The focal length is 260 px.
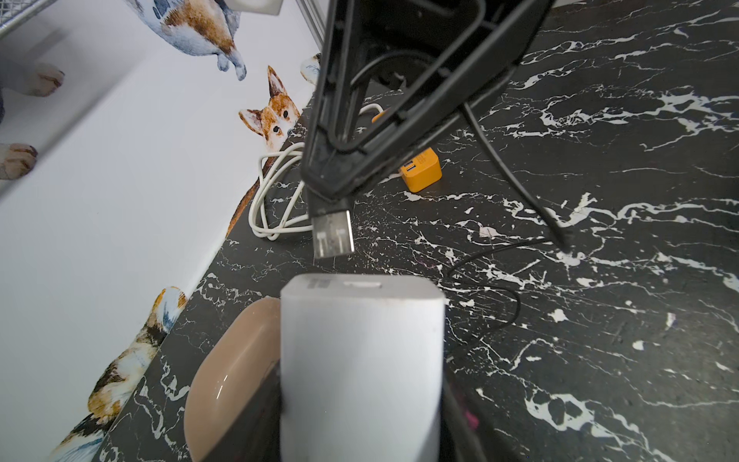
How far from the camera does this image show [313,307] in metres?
0.071

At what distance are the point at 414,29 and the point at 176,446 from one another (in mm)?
469

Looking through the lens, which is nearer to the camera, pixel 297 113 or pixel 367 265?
pixel 367 265

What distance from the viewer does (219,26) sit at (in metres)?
0.491

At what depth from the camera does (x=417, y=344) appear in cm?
7.3

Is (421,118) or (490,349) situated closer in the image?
(421,118)

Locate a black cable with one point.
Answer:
(520,192)

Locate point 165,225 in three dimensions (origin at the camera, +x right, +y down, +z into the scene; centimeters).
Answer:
(-34.0, 0.1, 44.8)

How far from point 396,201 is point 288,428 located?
0.319 meters

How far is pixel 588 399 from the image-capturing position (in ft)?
0.657

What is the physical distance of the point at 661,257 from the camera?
8.83 inches

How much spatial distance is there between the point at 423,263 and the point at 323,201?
25.3cm

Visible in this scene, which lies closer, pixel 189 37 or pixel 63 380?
pixel 63 380

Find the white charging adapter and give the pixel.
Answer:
[362, 352]

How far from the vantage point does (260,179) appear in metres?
0.554

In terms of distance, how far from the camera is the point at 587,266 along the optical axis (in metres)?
0.242

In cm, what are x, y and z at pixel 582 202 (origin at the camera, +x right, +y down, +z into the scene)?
(23.2, -2.2, 27.2)

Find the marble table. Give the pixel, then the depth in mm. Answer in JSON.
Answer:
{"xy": [600, 320], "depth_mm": 220}

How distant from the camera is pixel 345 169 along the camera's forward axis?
0.242 ft

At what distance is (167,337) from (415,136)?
52.8cm
